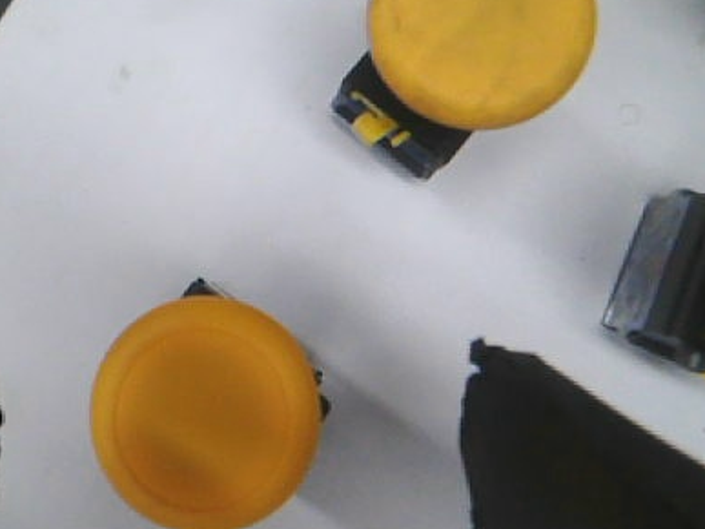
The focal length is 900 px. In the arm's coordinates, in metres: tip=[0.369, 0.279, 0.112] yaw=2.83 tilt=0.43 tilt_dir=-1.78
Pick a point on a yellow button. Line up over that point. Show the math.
Yellow button: at (481, 20)
Where the gripper would land: (226, 427)
Error right in the picture ~ 0.041 m
Error up in the picture ~ 0.069 m
Picture right, in the arm's axes = (cos(yaw), sin(yaw)) = (cos(2.83), sin(2.83)) = (-0.952, 0.307)
Picture up, in the arm's axes = (-sin(yaw), cos(yaw)) = (-0.307, -0.952)
Move = error right * picture right + error up * picture up = 0.041 * (-0.952, 0.307) + 0.069 * (-0.307, -0.952) = (-0.060, -0.053) m
New position = tip + move = (0.369, 0.279) + (-0.060, -0.053) = (0.309, 0.226) m
Distance to move = sqrt((-0.060)**2 + (-0.053)**2) = 0.080 m
Lined up before moving (within 0.02 m)? 0.080 >= 0.02, so no
